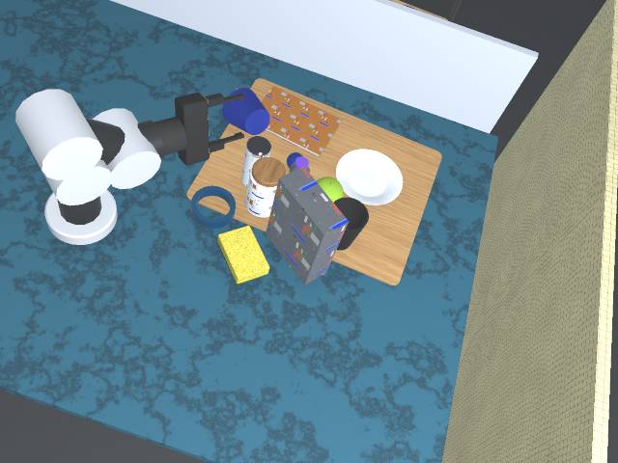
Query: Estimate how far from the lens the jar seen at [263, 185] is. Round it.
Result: 5 ft
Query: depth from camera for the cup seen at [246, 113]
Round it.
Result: 5 ft
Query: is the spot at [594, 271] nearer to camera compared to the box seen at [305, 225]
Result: yes
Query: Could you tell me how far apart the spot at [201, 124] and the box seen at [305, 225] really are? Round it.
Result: 1 ft
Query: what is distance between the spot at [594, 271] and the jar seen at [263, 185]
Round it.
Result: 2 ft
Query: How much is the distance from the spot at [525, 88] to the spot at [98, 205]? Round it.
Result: 8 ft
